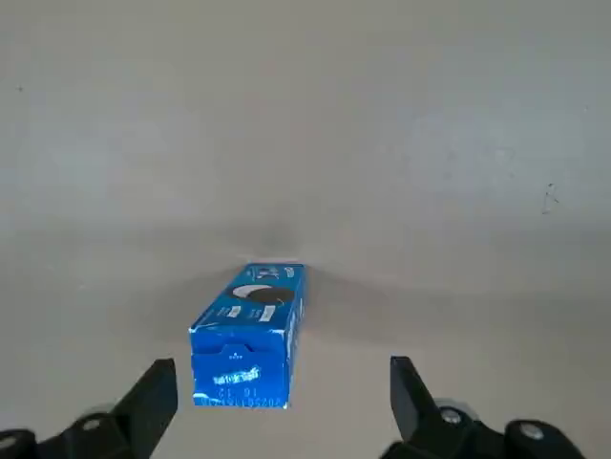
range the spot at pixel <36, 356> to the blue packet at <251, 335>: 35.3 centimeters
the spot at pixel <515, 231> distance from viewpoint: 38.2 centimeters
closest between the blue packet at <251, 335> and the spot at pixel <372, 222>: the blue packet at <251, 335>
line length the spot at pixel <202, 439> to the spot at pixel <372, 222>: 31.9 centimeters
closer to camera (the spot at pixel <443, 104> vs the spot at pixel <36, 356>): the spot at pixel <443, 104>
